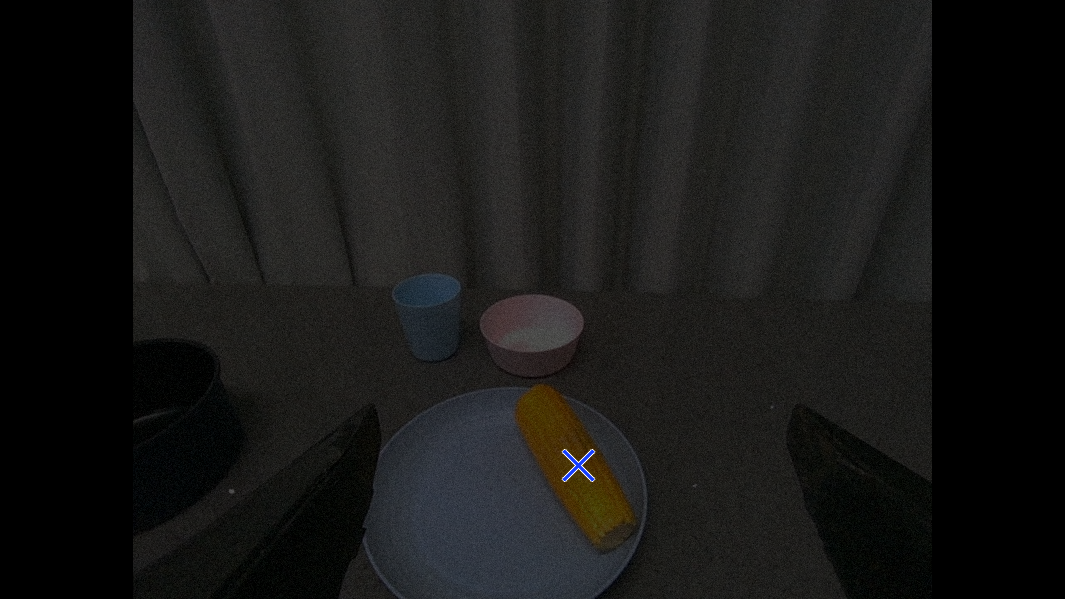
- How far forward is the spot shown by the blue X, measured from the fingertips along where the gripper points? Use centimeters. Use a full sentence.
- The gripper's remaining advance to be level with the spot shown by the blue X is 19.6 cm.
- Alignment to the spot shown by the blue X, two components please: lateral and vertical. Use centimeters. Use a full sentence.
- Depth aside, aligning with the spot shown by the blue X needs a move of 2.6 cm right and 23.0 cm down.
